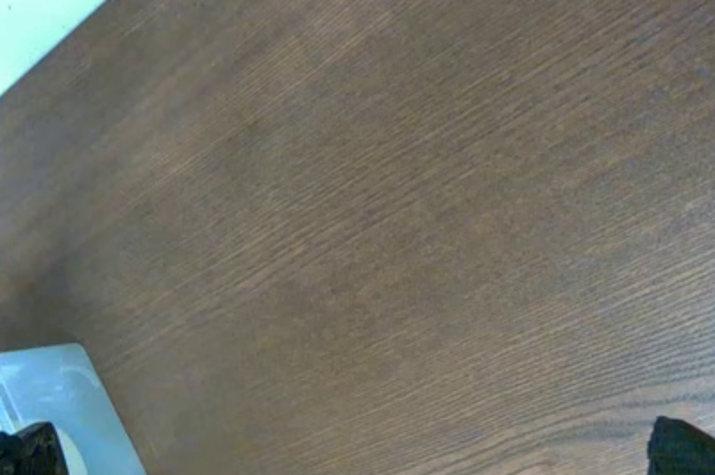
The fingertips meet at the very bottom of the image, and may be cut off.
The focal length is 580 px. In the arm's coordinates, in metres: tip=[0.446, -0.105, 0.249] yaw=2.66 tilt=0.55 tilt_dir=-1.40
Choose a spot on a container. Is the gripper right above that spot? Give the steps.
Container: pixel (36, 393)
Where the gripper would land: (500, 303)
Gap right in the image ≈ -0.292 m
Gap up in the image ≈ -0.066 m
Image right, in the arm's axes = (cos(yaw), sin(yaw)) = (cos(2.66), sin(2.66)) = (-0.886, 0.463)
Image up, in the arm's axes = (-sin(yaw), cos(yaw)) = (-0.463, -0.886)
Move = gap right × image right + gap up × image up = -0.292 × (-0.886, 0.463) + (-0.066) × (-0.463, -0.886) = (0.289, -0.077) m
New position = tip + move = (0.446, -0.105) + (0.289, -0.077) = (0.735, -0.182) m
Distance to move = √(0.289² + (-0.077)²) = 0.299 m
Lined up (within 0.02 m)? 0.299 ≥ 0.02, so no
